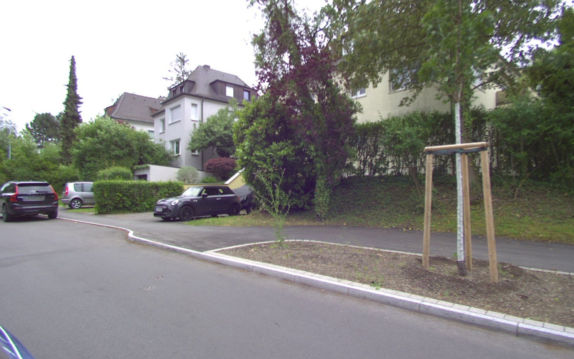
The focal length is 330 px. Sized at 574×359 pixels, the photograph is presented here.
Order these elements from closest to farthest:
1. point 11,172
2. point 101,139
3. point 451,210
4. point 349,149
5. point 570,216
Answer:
point 570,216
point 451,210
point 349,149
point 101,139
point 11,172

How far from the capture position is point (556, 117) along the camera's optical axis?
10.7 m

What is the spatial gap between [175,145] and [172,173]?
21.2ft

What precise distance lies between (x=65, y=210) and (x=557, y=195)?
75.4 ft

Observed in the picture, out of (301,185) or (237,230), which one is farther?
(301,185)

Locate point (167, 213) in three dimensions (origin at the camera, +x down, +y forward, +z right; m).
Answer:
(1.28, 12.46, -4.64)

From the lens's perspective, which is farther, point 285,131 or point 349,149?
point 285,131

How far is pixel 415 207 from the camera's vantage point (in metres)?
10.5

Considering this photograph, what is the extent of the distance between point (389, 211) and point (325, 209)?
6.71ft

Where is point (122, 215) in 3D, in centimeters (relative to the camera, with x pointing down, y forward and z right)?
(175, 1589, -816)

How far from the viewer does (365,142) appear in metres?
13.7

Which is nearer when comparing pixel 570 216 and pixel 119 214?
pixel 570 216

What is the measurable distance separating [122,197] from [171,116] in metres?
14.4

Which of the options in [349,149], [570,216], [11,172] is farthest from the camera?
[11,172]

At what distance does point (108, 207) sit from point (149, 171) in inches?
252

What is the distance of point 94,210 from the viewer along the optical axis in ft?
59.7

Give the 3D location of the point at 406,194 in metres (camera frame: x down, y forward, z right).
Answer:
(0.50, 11.35, 4.05)

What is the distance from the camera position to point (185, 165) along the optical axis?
2694 cm

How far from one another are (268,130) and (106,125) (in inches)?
647

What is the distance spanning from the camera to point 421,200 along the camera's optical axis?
10073 millimetres

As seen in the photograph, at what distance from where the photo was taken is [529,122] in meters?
8.96

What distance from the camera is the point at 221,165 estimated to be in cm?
2376

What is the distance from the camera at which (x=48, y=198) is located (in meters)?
14.2
